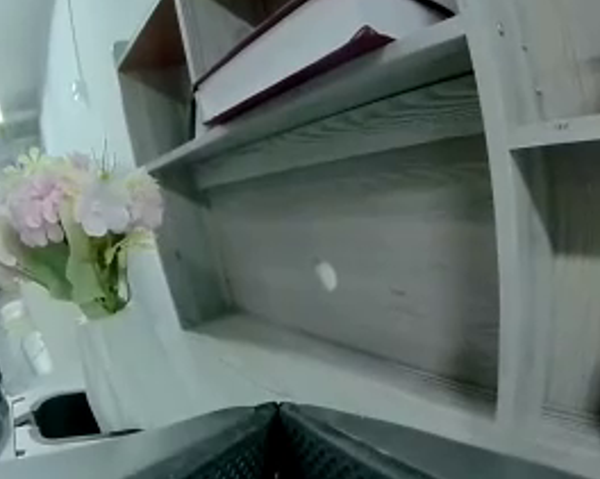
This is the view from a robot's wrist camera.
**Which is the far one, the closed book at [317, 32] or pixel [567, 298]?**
pixel [567, 298]

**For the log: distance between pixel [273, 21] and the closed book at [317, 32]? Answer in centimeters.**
approx. 4.5 cm

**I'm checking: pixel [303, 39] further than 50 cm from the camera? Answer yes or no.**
no

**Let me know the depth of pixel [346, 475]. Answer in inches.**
approx. 3.1 in

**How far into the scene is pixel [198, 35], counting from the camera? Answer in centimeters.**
approx. 36.9 cm

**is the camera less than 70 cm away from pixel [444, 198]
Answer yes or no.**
yes

